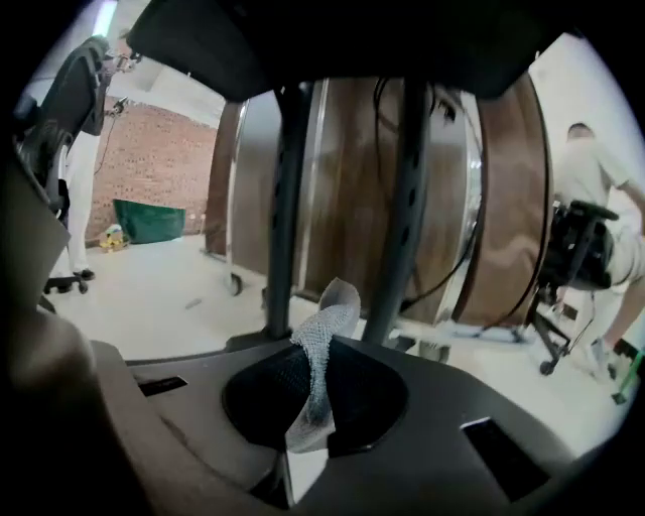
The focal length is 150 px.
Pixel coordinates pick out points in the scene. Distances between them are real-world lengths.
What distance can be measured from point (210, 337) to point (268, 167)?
0.61m

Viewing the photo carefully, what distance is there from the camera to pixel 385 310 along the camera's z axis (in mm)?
227

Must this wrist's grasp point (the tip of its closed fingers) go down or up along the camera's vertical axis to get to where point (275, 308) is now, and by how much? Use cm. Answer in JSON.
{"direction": "down", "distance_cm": 5.1}

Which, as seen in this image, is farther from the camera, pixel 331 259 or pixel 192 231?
pixel 192 231

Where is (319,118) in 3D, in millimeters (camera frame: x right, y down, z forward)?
(-10, -373, 327)

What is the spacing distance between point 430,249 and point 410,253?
12.9cm

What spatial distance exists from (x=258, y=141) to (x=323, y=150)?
268 millimetres

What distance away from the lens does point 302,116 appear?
20.5 centimetres

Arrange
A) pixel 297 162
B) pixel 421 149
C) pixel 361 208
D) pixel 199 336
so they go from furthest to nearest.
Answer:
pixel 199 336
pixel 361 208
pixel 297 162
pixel 421 149

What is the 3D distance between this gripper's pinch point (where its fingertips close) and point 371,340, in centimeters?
19.1

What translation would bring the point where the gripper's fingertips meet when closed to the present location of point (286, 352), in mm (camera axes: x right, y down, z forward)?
(-14, 1, -30)

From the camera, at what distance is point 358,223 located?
0.34 m

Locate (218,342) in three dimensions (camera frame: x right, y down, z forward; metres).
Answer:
(-0.356, 0.290, 0.411)

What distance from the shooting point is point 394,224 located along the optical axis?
0.672 feet

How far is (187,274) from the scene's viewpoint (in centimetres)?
85.8

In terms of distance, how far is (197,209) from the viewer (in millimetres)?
2777

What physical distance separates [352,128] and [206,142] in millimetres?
4157

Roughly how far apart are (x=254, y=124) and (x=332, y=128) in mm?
328

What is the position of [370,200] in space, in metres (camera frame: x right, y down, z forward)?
(0.104, -0.126, 0.320)

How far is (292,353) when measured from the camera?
7.7 centimetres

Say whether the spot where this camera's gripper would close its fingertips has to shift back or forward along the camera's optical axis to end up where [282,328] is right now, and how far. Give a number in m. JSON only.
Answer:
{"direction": "forward", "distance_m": 0.188}

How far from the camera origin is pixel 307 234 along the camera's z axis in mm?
401

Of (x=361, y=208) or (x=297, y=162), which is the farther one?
(x=361, y=208)

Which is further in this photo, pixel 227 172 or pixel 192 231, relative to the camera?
pixel 192 231

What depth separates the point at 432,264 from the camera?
11.11 inches

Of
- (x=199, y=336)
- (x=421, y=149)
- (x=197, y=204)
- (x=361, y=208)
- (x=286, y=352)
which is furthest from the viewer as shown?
(x=197, y=204)

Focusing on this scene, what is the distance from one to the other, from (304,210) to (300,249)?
10.8 centimetres
